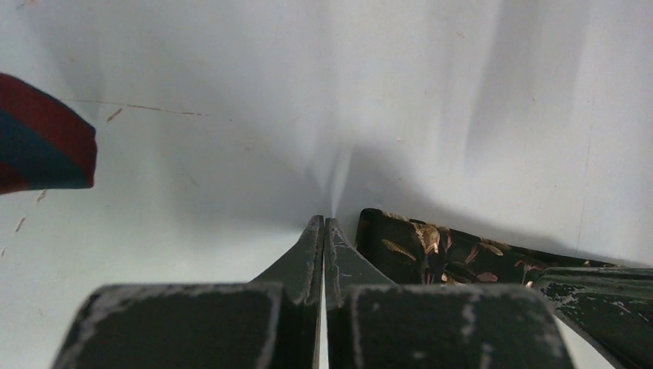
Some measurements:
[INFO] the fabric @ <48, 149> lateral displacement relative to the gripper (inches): 2.5 left
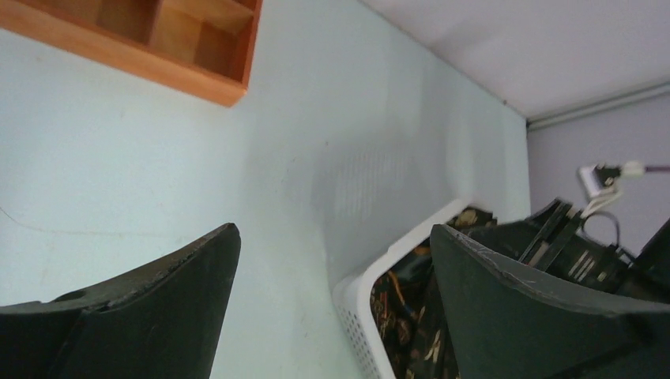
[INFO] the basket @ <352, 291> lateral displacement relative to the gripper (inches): 0.7 right
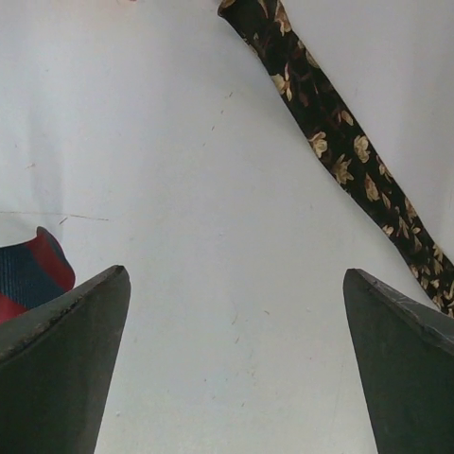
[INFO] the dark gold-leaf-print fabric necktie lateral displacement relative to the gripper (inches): 4.1 right
